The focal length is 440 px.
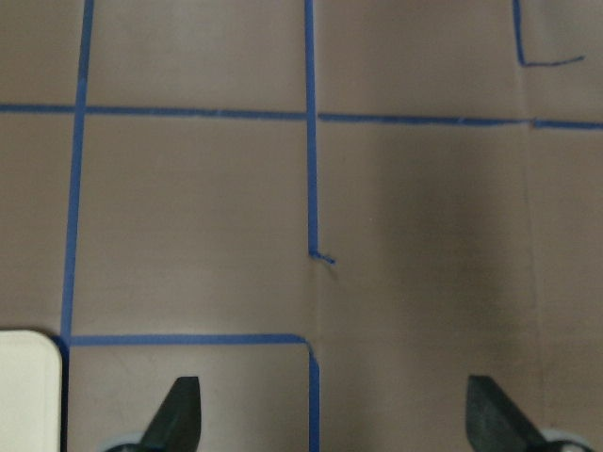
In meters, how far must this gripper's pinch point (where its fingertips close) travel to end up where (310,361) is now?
0.294

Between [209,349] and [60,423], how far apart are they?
159mm

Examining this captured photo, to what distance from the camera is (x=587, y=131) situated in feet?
1.487

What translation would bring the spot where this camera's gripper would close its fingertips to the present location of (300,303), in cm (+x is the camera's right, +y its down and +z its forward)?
(-1.6, 2.0, 28.4)

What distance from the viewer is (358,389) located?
445 mm

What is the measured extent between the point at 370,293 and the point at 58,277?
31.5 centimetres

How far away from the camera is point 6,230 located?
0.439m

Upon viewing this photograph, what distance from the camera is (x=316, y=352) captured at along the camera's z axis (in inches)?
17.47

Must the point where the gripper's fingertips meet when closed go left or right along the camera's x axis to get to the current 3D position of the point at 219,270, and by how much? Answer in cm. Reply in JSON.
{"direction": "left", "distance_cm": 9.8}

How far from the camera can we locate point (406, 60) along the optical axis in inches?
17.70

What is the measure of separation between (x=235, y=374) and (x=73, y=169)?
0.865 ft

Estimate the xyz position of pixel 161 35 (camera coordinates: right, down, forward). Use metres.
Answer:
(-0.145, -0.197, 0.445)

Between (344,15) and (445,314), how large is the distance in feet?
1.062

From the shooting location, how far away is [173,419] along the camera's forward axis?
0.387 ft

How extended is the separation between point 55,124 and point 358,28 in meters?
0.324

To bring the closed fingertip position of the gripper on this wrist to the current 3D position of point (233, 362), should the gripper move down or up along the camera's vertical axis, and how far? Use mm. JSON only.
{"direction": "down", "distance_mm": 78}

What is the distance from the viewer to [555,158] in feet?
1.482

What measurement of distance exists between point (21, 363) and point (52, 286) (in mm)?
82

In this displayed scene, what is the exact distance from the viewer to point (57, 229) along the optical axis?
0.440 metres

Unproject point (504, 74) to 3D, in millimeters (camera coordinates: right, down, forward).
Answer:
(208, -159, 452)

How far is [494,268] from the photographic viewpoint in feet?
1.475

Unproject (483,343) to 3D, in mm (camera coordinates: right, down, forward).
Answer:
(185, 119, 449)
